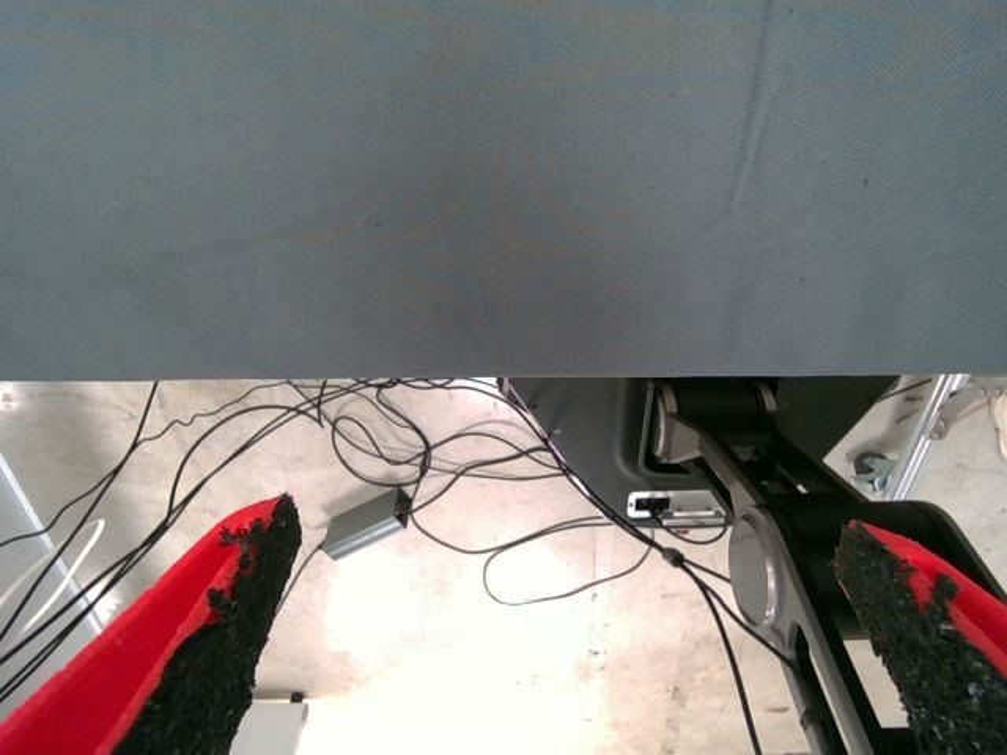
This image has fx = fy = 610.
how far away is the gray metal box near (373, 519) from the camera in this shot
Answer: 145.6 centimetres.
